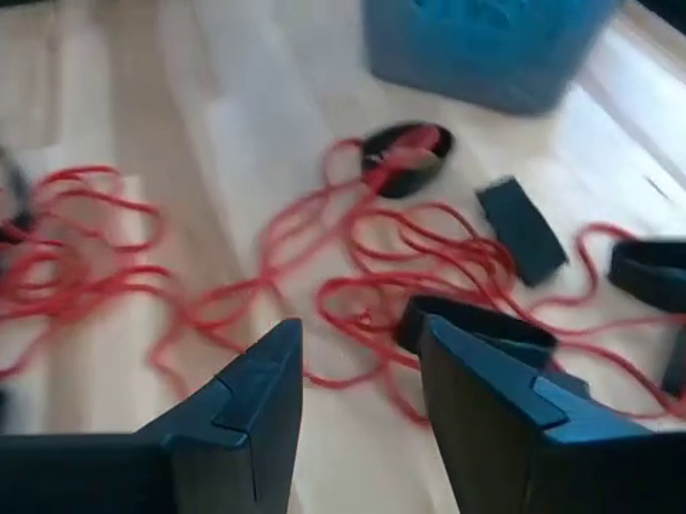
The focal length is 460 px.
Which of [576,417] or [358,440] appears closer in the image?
[576,417]

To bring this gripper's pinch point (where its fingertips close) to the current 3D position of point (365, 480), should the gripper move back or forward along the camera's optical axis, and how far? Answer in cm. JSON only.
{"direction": "forward", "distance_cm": 5.2}

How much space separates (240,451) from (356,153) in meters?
0.22

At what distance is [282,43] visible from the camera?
31.6 centimetres

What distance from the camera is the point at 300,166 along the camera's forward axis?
249 mm

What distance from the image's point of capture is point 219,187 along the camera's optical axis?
0.24m

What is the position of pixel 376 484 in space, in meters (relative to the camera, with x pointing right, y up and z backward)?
(0.011, -0.079, -0.161)

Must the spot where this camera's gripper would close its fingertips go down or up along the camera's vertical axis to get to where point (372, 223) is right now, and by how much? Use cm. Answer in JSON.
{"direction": "up", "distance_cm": 3.5}

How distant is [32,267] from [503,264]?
21.6 centimetres

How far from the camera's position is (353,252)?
0.21m

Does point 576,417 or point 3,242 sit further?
point 3,242

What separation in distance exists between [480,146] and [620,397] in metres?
0.14

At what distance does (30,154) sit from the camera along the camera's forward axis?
25.4 centimetres

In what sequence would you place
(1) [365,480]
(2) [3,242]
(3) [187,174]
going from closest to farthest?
(1) [365,480] → (2) [3,242] → (3) [187,174]

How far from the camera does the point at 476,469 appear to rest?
0.08 meters

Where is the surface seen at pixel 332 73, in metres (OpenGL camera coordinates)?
(-0.007, 0.118, -0.297)

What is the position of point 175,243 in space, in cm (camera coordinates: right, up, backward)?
(-8.1, 0.7, -21.9)

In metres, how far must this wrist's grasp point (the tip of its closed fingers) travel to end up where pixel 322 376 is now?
0.08

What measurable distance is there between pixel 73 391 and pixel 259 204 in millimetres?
116

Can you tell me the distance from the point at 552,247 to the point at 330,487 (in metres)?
0.13

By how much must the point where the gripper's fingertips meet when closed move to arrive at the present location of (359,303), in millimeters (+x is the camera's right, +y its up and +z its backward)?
(1, -1, -90)

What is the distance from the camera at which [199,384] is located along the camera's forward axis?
18.0cm

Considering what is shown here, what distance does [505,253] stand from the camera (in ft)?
0.68

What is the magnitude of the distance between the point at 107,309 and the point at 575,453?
19.5cm

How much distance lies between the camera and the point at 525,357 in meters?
0.17

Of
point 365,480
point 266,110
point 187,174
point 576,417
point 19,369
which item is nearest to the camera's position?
point 576,417
